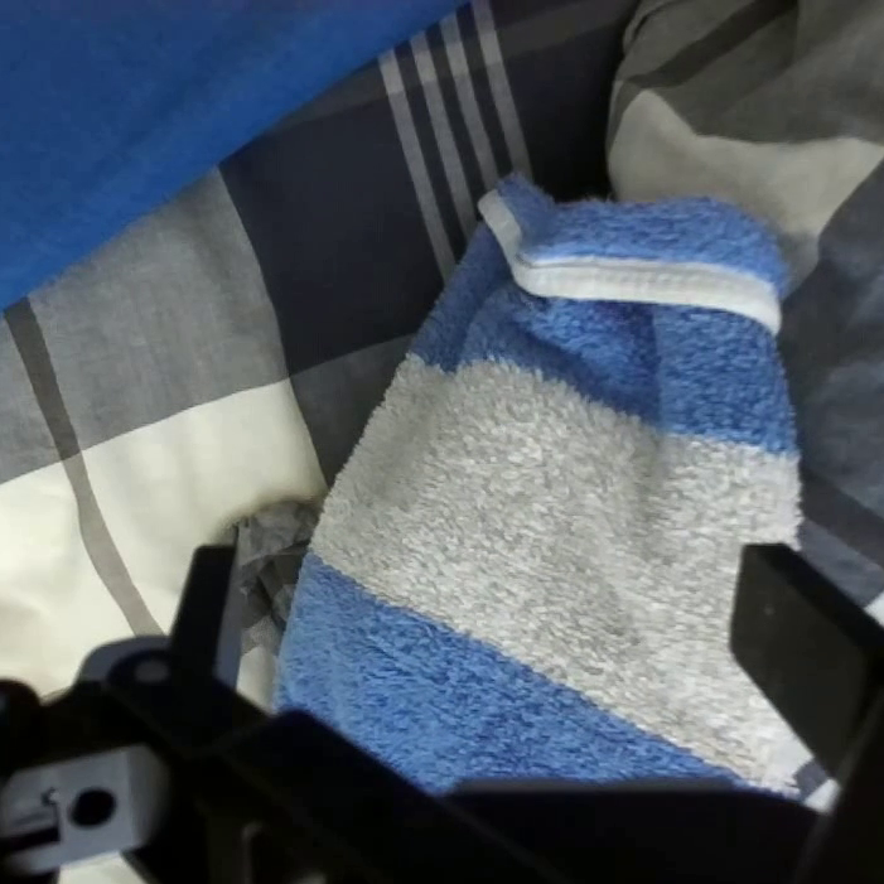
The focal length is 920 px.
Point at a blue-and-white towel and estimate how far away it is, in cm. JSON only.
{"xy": [568, 474], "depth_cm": 22.1}
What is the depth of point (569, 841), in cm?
8.8
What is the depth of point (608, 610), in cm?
21.9
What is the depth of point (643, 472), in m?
0.213
